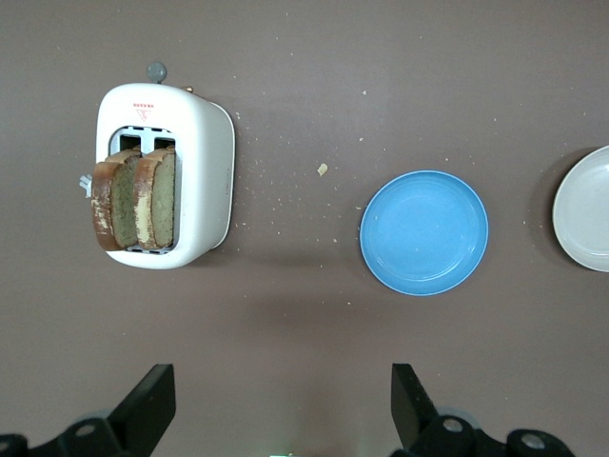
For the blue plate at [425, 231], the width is two hundred one millimetres.
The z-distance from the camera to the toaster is four hundred forty millimetres.
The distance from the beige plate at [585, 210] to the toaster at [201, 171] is five hundred seventy-two millimetres.
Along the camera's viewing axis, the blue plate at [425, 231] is five hundred ninety millimetres out.
